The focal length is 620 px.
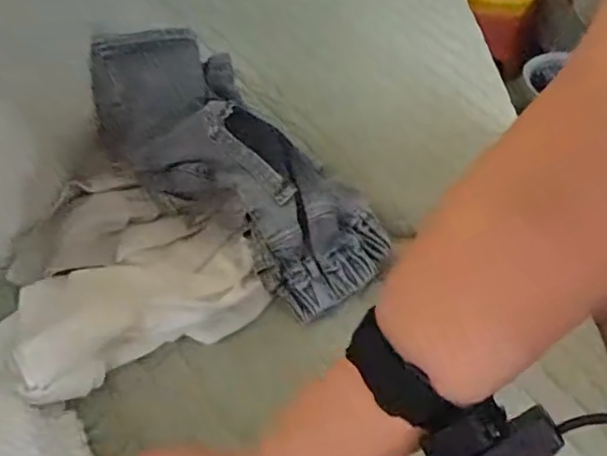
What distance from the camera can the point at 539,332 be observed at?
0.973ft

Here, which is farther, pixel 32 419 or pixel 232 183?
pixel 232 183

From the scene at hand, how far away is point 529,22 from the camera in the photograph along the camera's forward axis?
5.178 feet

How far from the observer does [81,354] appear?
51.7 centimetres

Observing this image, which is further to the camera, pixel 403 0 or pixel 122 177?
pixel 403 0

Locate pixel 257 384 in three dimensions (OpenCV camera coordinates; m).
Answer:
(-0.042, 0.143, 0.571)

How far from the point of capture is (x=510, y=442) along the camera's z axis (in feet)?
0.959

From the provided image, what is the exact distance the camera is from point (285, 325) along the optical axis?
60.6 cm

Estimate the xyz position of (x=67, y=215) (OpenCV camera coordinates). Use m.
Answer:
(-0.247, -0.013, 0.653)

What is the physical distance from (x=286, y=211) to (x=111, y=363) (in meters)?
0.215

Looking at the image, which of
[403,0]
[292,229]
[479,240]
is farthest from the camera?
[403,0]

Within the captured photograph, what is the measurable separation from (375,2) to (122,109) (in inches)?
21.14

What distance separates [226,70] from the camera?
727 mm

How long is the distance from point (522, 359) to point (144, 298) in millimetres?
361

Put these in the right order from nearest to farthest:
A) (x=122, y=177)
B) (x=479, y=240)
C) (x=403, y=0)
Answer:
(x=479, y=240)
(x=122, y=177)
(x=403, y=0)

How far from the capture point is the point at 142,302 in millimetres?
558

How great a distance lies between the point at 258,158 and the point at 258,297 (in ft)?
0.470

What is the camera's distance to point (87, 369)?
0.521 meters

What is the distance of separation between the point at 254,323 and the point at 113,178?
227 mm

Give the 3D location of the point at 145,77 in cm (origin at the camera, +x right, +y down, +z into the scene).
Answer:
(-17.3, -16.4, 68.2)

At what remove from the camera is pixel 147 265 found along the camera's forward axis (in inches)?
24.01

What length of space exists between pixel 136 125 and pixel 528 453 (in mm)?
522

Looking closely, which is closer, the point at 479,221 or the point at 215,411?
the point at 479,221
